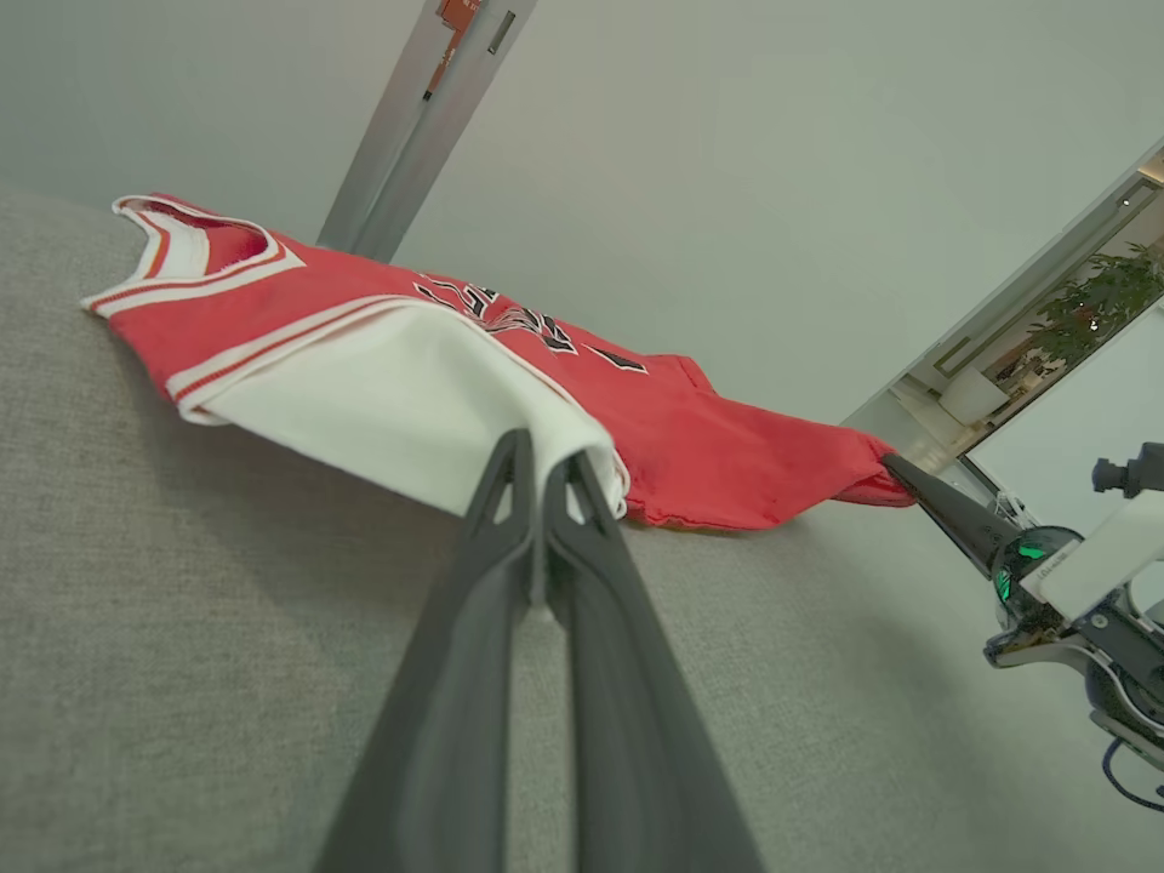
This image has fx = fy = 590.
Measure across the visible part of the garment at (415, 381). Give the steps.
Physical size ≈ 33.4 cm
Endpoints: (126, 282), (797, 512)
Size in pixels = √((797 − 126)² + (512 − 282)²) = 709 px
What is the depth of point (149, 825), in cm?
10.4
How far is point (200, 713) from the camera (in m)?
0.121
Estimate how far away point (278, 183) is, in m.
0.510
